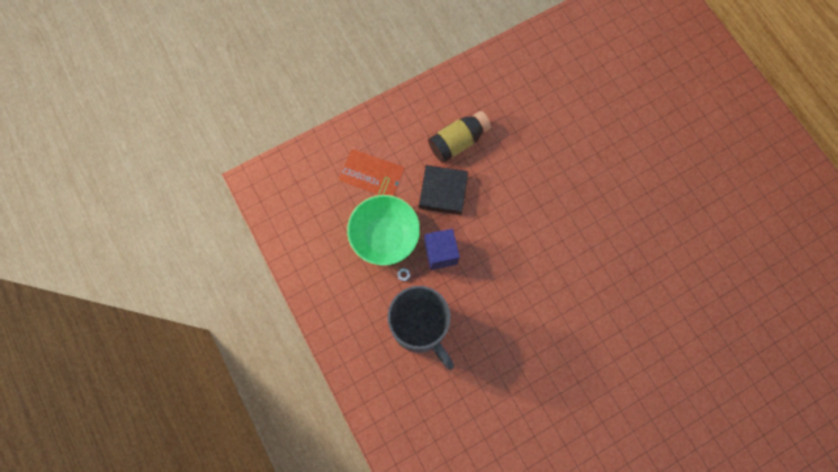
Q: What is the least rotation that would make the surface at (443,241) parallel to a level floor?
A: About 0 deg.
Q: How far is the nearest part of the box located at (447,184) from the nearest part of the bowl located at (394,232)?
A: About 16 millimeters.
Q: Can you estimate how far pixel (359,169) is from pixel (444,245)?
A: About 186 millimeters.
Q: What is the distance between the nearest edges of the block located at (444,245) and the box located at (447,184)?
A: About 35 millimeters.
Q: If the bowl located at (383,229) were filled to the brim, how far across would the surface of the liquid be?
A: About 96 millimeters.
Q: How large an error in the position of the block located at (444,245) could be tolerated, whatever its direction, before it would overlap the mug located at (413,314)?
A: About 40 millimeters.
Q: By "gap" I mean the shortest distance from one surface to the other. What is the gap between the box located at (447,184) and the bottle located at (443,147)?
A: About 8 millimeters.
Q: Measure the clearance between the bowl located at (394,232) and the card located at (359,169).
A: About 21 millimeters.
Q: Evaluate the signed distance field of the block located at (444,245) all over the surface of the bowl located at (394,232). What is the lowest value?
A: About 9 millimeters.
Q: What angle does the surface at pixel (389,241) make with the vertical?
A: About 90 deg.
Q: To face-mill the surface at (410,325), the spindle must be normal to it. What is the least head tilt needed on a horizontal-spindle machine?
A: About 90 deg.
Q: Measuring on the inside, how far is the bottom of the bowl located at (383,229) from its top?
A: About 33 millimeters.
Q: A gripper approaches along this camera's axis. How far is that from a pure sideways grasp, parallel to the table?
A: About 76 deg.
